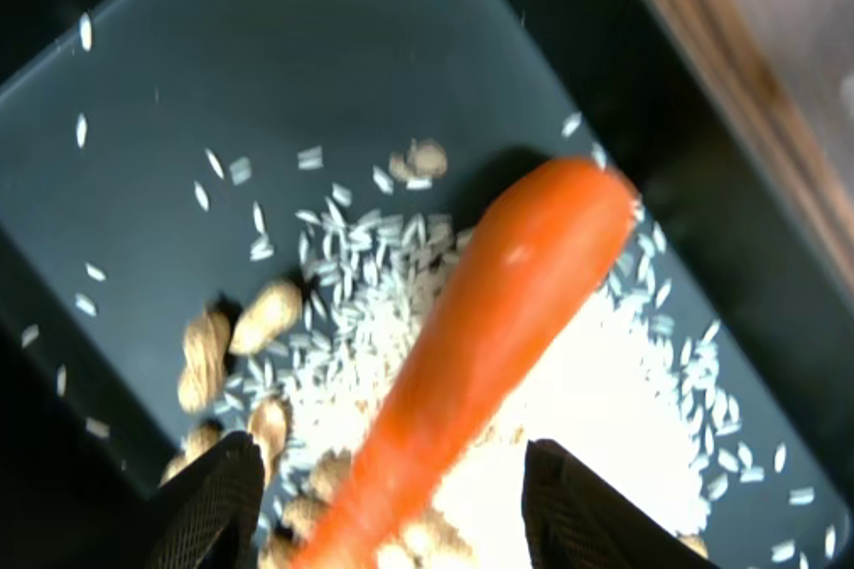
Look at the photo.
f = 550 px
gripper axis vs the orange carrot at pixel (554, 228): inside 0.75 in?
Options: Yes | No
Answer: No
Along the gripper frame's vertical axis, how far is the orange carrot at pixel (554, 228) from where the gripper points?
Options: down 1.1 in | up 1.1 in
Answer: up 1.1 in
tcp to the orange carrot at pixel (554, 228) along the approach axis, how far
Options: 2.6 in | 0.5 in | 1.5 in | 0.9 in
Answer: 1.5 in
